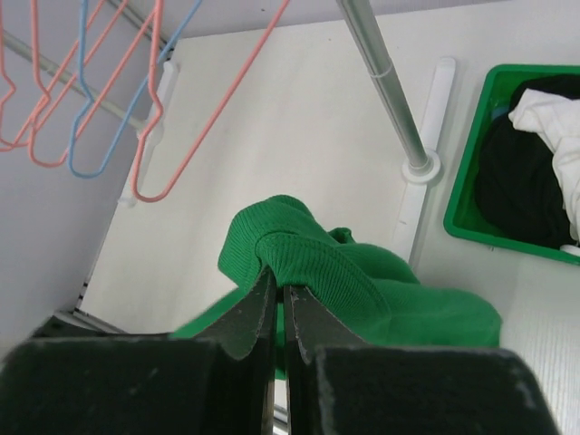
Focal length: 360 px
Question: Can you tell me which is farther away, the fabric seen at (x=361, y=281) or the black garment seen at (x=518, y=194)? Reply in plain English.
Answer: Of the fabric seen at (x=361, y=281) and the black garment seen at (x=518, y=194), the one farther from the camera is the black garment.

